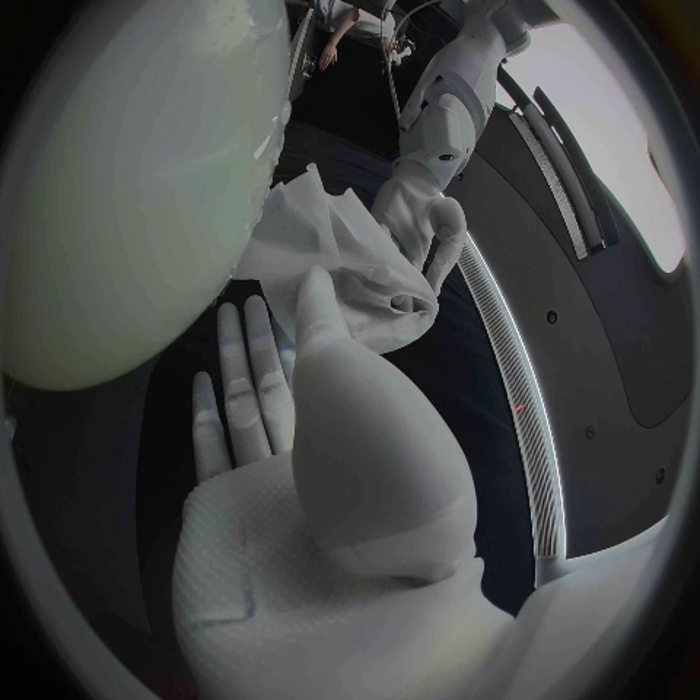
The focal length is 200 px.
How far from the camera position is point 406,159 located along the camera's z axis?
19.5cm

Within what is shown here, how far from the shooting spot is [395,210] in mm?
196

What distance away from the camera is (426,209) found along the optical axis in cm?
19.5

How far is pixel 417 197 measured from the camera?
0.632 feet

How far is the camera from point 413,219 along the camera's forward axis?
0.659 ft

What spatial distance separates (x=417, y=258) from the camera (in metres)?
0.211

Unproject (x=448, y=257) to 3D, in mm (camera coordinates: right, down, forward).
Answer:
(112, -79, 184)

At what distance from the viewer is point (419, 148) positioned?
6.98 inches

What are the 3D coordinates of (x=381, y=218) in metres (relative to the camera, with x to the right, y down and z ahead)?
(0.042, -0.118, 0.200)

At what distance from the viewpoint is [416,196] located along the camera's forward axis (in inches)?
7.57

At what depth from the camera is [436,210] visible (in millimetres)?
188
